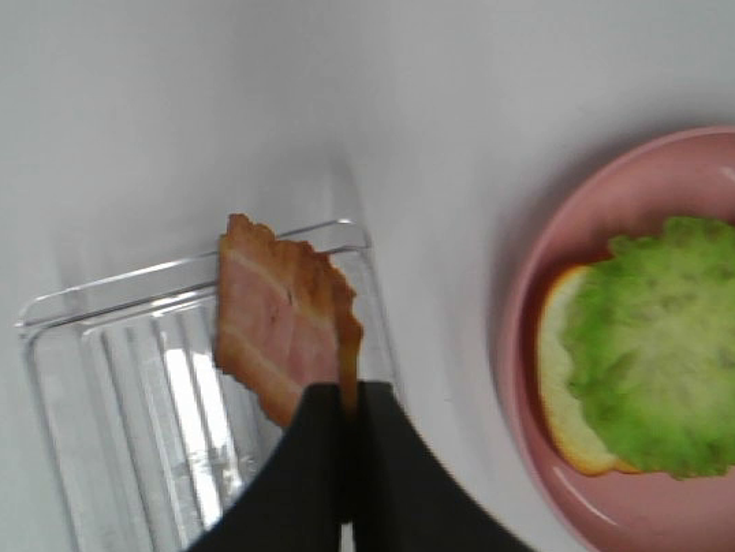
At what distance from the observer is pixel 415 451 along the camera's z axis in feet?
0.306

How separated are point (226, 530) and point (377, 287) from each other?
9.39 inches

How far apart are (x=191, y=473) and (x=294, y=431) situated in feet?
0.728

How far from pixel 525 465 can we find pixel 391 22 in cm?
20.4

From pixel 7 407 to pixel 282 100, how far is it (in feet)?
0.584

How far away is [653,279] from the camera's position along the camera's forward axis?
0.303 m

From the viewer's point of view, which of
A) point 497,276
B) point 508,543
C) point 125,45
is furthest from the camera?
point 497,276

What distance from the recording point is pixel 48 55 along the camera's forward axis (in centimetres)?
28.4

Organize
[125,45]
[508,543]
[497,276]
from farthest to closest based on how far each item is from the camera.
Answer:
[497,276]
[125,45]
[508,543]

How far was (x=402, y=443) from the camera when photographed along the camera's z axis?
0.312 feet

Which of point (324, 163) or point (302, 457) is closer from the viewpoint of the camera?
point (302, 457)

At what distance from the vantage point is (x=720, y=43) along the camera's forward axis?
333 mm

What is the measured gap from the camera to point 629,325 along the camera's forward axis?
0.303 meters

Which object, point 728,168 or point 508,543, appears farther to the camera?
point 728,168

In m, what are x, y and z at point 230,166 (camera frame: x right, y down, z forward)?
(-0.061, -0.049, 0.298)

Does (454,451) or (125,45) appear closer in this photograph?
(125,45)

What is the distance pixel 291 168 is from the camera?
303 millimetres

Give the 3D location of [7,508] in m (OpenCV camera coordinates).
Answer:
(-0.153, 0.099, 0.288)

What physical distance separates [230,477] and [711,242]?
23.7cm

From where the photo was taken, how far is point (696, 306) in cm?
30.8

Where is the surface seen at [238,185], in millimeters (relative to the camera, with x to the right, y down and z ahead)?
(-58, -41, 299)

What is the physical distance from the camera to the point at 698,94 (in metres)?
0.333

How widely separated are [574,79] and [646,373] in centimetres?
13.9
